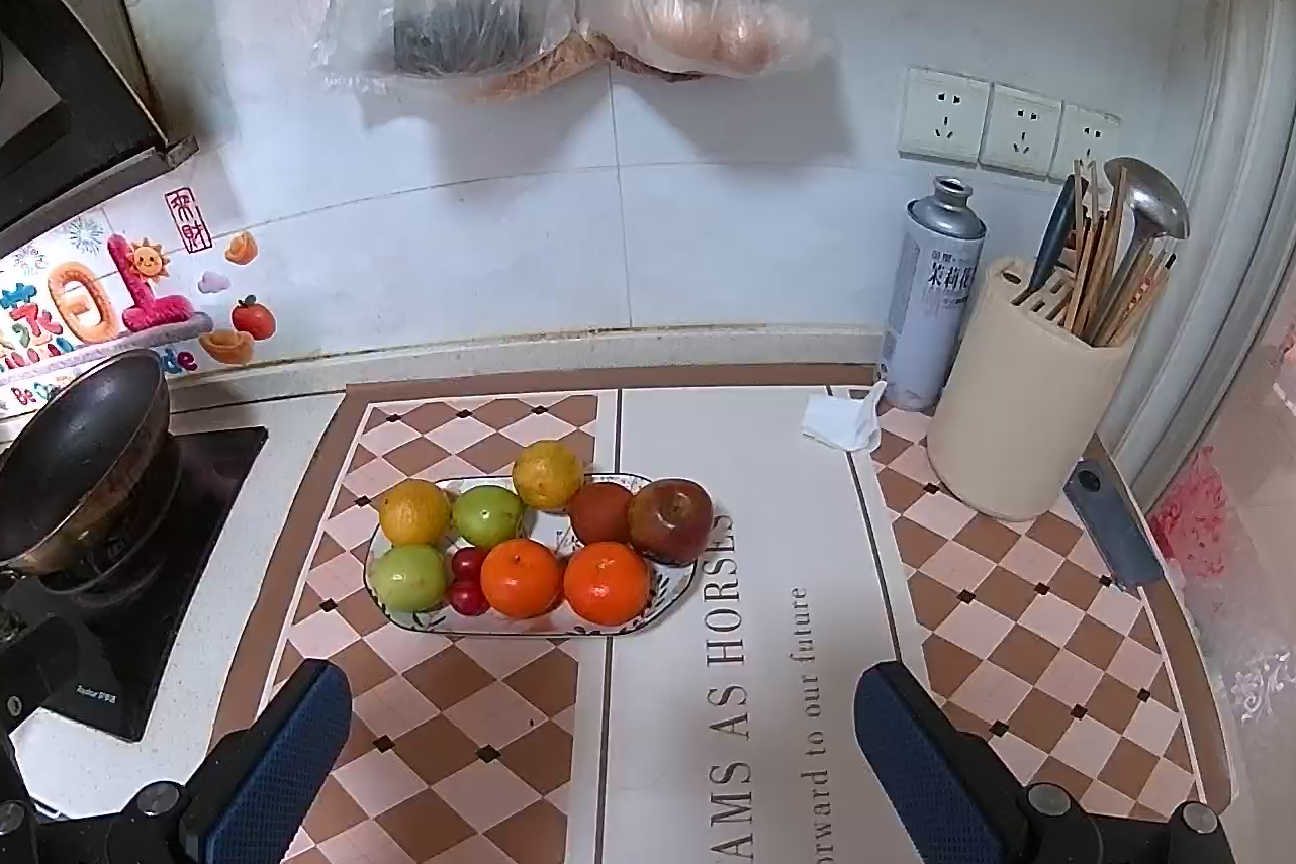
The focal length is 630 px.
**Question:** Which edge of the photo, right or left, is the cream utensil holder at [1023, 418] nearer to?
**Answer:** Right.

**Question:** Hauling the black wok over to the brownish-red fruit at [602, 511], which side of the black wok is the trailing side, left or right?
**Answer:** Left.

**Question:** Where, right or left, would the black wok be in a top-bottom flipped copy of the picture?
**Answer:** Left.

